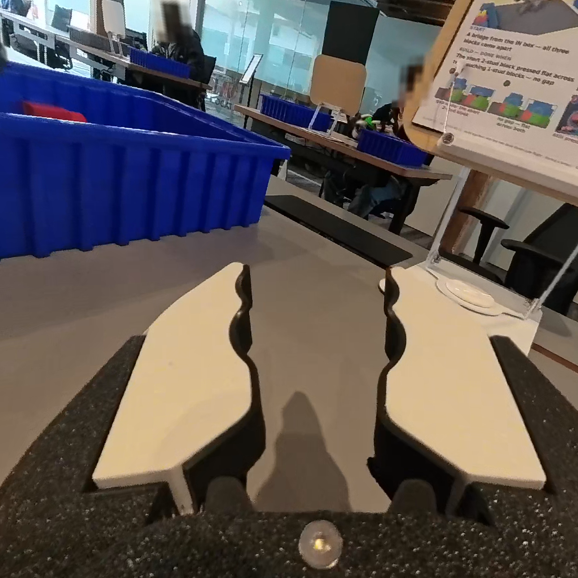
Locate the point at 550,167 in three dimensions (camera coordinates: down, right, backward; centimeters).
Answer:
(-11.9, 25.7, -33.3)

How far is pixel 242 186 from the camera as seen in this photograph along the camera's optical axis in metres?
0.431

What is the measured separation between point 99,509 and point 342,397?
192mm

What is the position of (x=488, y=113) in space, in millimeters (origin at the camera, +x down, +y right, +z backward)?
(-190, 218, -376)

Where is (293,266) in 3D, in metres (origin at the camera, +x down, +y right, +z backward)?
(-0.024, 0.007, -0.396)

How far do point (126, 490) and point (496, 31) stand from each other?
0.509m

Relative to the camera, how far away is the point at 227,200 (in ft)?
1.377

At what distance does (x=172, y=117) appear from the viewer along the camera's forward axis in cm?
54.3

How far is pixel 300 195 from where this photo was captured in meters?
0.682

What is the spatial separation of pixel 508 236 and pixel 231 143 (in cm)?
379.4

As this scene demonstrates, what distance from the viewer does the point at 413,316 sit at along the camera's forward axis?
9.5 cm

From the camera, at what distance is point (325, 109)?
213.9cm

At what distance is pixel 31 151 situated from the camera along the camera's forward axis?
0.836 feet

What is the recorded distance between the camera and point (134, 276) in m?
0.304

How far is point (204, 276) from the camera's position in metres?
0.332
